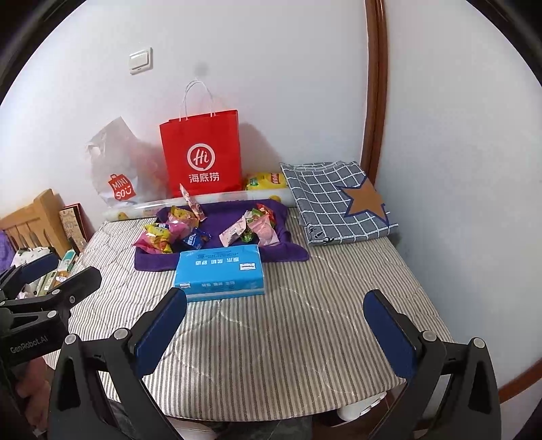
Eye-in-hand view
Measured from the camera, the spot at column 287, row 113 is 61.5 centimeters away.
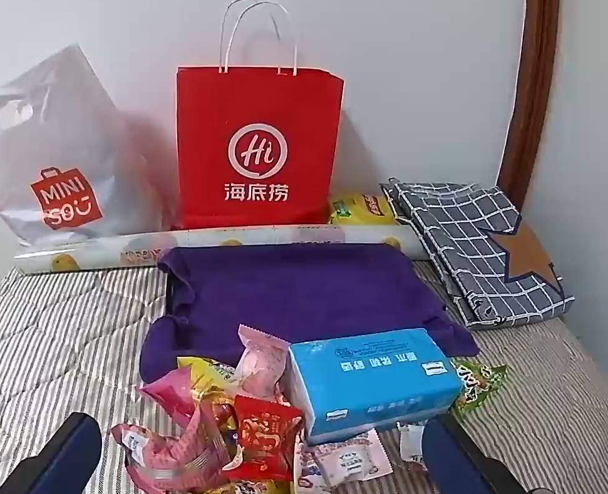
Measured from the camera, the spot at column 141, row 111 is 58.0 centimeters away.
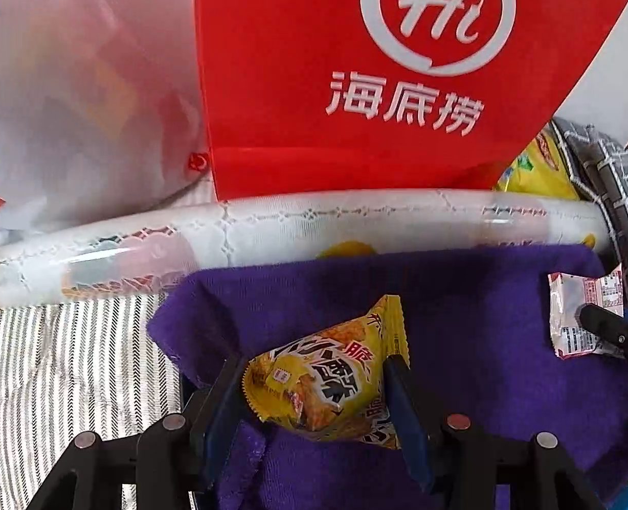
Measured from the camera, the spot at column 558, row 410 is 15.5 centimeters away.
